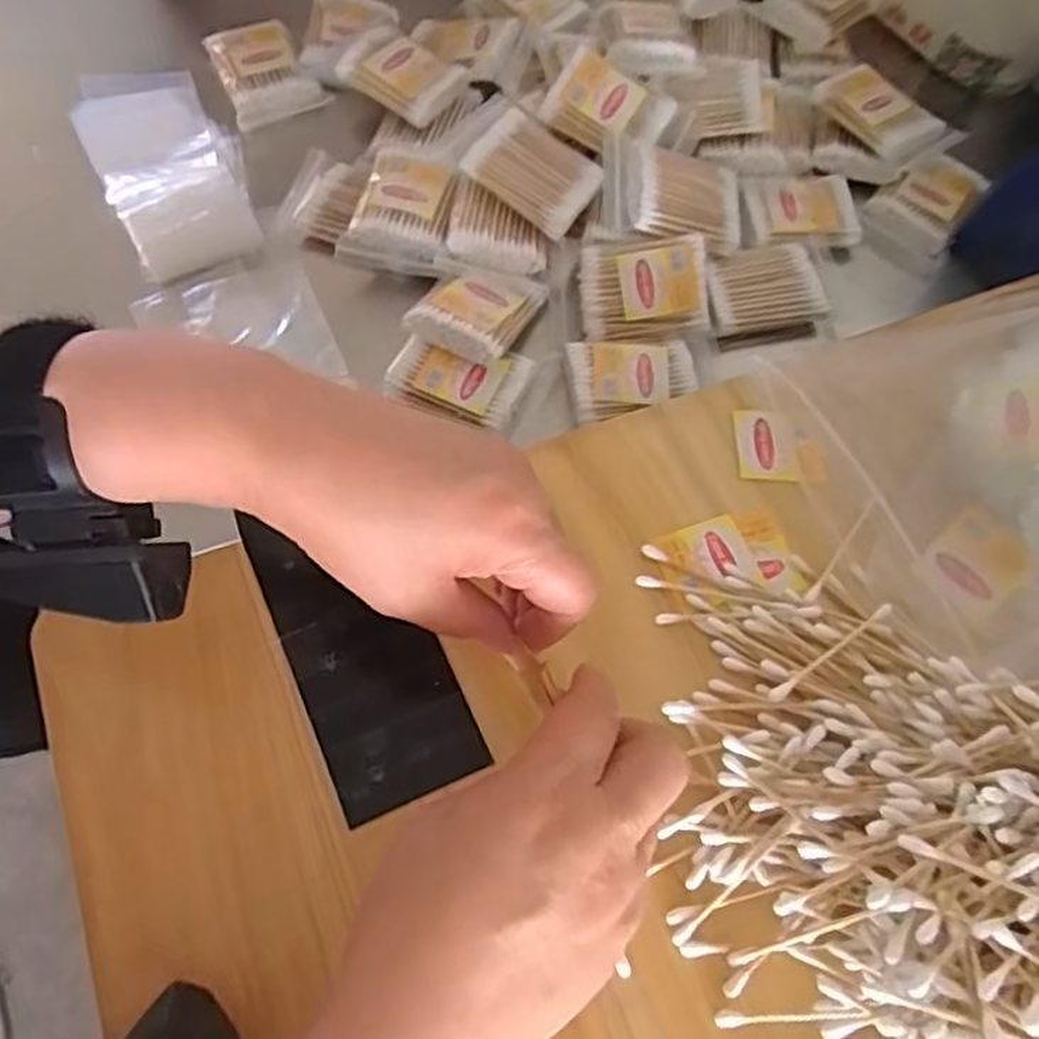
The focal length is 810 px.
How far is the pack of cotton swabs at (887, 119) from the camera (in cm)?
54.4
